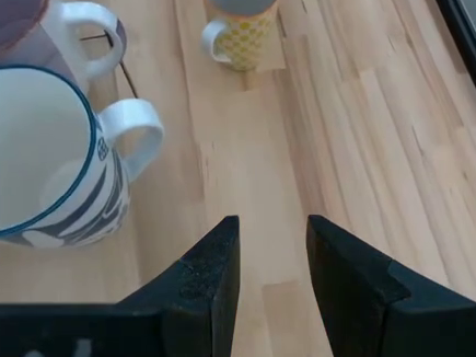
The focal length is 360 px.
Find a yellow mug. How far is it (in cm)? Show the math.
Position in the image: (242, 8)
Opposite edges: (212, 20), (274, 21)
Span in pixels = √((274 − 212)² + (21 − 20)²) = 62 px
Physical span ≈ 7.1 cm
Depth = focal length × physical span ÷ span in pixels = 360 × 7.1 ÷ 62 = 41.2 cm
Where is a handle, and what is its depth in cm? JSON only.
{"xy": [130, 115], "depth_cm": 18.1}
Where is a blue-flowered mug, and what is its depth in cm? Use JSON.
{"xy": [16, 175], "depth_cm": 16.8}
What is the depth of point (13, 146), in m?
0.170
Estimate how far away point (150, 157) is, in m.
0.226
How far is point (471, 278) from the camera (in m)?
0.402
